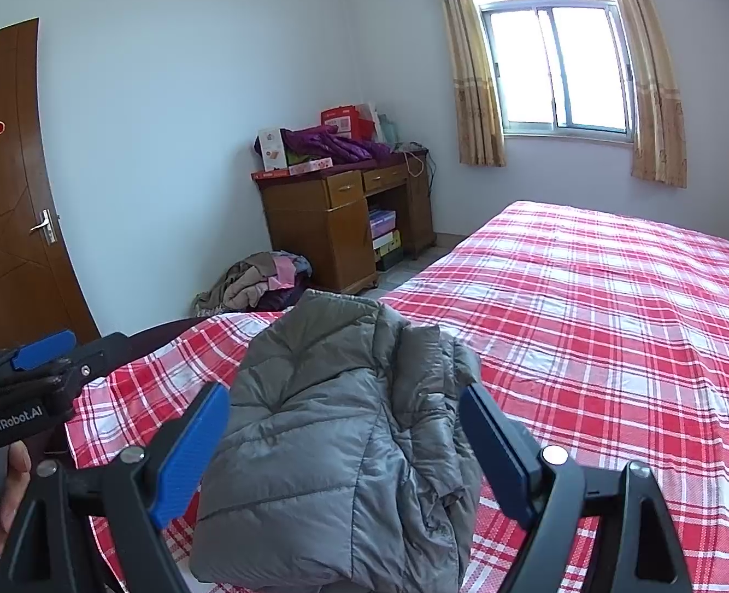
Give me the direct distance from the spot at [287, 227] to the red-and-white plaid bedsheet at pixel [624, 339].
(A) 601.0 cm
(B) 178.5 cm
(C) 1102.7 cm
(D) 327.5 cm
Answer: B
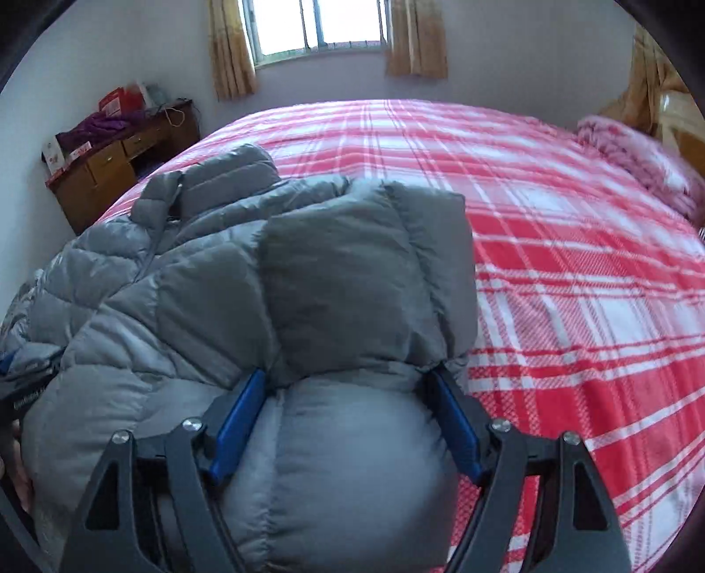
Give me the direct distance from the spot at [180, 344] to the spot at [556, 295].
(A) 24.8 cm
(B) 7.4 cm
(C) 11.0 cm
(D) 16.5 cm
Answer: A
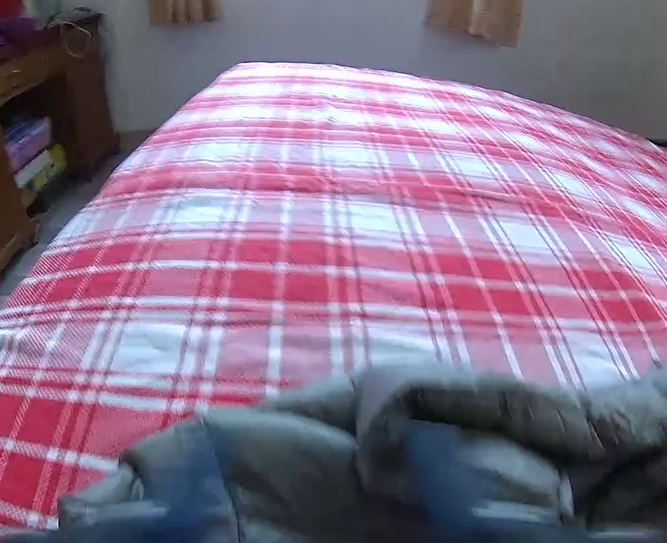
Give me the direct distance from the spot at [553, 485] to the red plaid bed at pixel [379, 212].
(A) 29.9 cm
(B) 20.0 cm
(C) 9.0 cm
(D) 13.4 cm
Answer: A
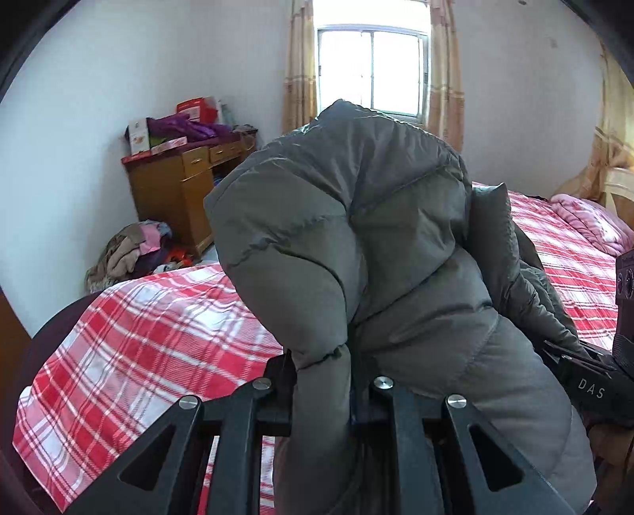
Give me the direct distance from the bed at pixel [159, 329] to the grey puffer jacket at pixel [356, 238].
(A) 33.1 cm
(B) 22.7 cm
Answer: A
